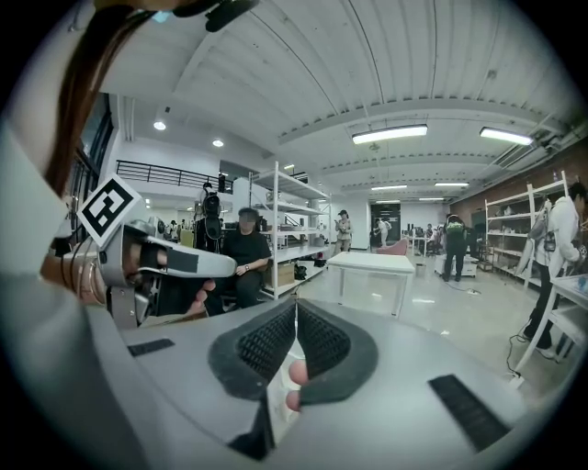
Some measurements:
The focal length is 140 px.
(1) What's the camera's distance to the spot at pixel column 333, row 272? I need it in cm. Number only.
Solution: 138.1
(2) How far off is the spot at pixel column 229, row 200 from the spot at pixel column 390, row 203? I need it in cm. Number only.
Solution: 775.9
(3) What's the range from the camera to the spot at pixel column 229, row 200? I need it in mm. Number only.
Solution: 6991
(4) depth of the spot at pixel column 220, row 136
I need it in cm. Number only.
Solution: 494.6
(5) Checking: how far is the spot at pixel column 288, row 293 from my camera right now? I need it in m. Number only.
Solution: 2.087
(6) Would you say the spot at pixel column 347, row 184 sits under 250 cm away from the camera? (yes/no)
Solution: no
